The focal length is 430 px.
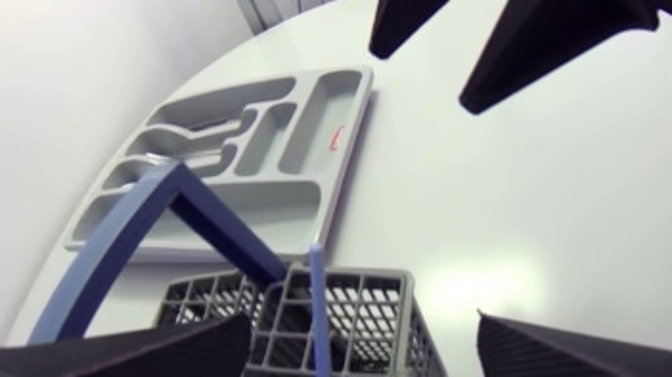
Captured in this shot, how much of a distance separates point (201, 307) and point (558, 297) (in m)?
0.233

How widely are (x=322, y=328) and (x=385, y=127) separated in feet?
1.104

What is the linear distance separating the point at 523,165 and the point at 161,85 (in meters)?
0.798

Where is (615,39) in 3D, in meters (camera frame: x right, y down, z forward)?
(0.352, -0.198, 0.449)

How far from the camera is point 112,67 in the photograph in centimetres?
76.6

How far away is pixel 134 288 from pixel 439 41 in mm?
509

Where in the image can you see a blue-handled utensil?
(322, 332)

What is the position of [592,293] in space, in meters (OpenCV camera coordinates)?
(0.178, 0.072, 0.257)

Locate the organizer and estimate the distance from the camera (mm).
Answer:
(255, 129), 486 mm

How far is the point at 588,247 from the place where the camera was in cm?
28.3

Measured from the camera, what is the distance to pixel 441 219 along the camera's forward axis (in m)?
0.357

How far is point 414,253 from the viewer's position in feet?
1.123

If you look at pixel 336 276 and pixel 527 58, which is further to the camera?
pixel 336 276

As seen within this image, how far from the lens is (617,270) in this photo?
261 millimetres

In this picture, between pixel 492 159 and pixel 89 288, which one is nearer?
pixel 89 288

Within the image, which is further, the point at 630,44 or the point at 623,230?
the point at 630,44

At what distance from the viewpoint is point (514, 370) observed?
7.8cm

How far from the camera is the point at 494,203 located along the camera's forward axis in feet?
1.134

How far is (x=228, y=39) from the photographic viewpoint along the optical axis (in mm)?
1135
